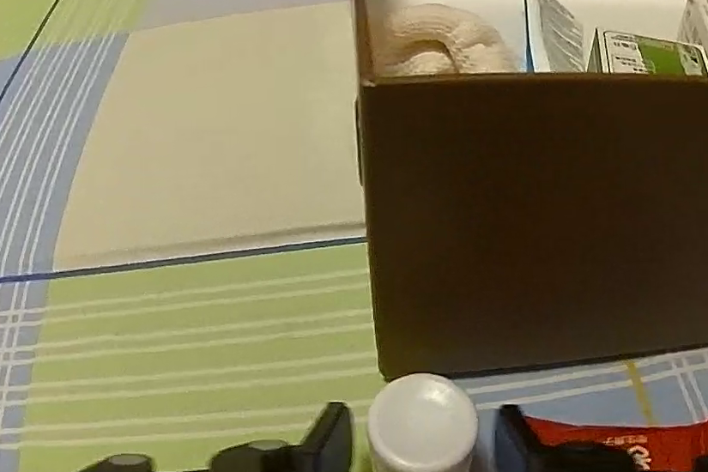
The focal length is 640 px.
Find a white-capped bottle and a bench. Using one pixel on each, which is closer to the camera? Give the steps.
White-capped bottle: at (420, 446), depth ≈ 14.9 cm
Bench: at (100, 317), depth ≈ 22.0 cm
Compare the depths: 14.9 < 22.0
Closer: white-capped bottle
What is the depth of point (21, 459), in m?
0.18
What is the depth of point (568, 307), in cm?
18.3
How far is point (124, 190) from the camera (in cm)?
25.8
